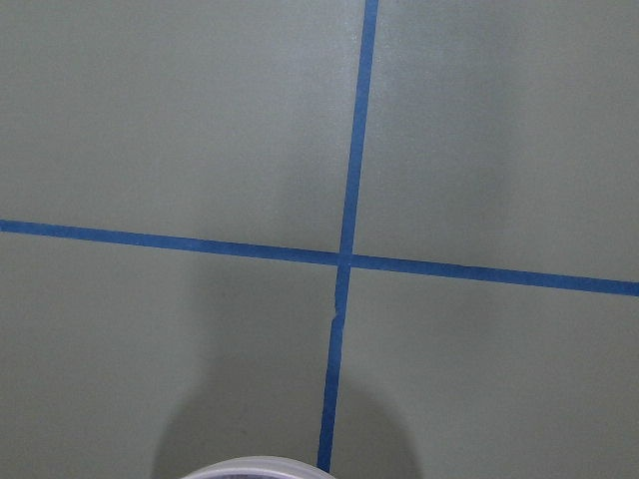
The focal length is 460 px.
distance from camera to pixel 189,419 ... 35.7 cm
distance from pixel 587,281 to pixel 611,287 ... 1.7 cm
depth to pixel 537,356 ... 33.8 cm
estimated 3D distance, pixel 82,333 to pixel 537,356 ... 35.3 cm
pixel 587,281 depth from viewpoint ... 33.8 cm
